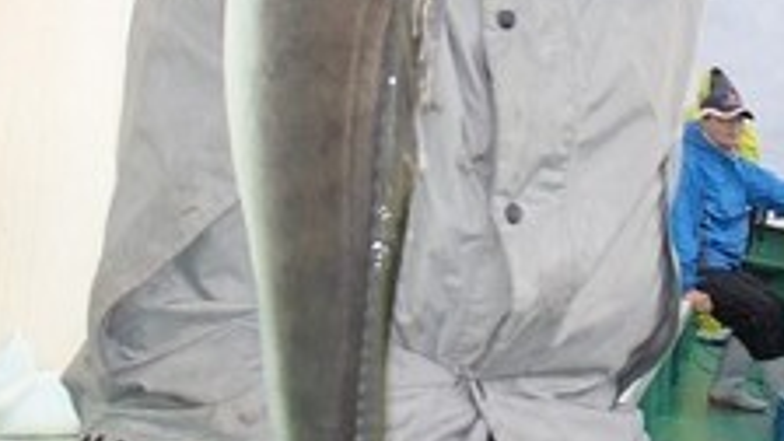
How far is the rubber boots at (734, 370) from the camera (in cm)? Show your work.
Edge pixels: (733, 336), (733, 410)
Physical size ~ 29.4 cm
Size in pixels = 410 - 336 = 74 px
Focal length ~ 1360 px
Distance from the camera = focal length * physical size / size in pixels = 1360 * 29.4 / 74 = 540.3 cm
